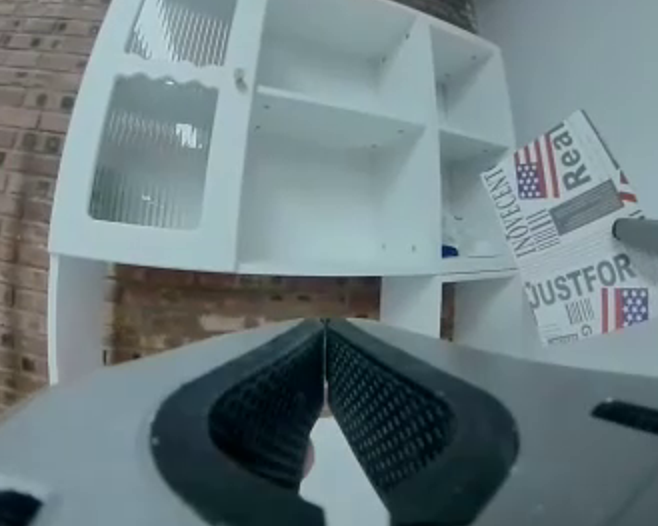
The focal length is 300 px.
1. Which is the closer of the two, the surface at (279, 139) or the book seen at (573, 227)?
book seen at (573, 227)
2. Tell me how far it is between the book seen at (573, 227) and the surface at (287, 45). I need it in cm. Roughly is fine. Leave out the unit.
80
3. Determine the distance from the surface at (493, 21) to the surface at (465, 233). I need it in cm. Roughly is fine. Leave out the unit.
107
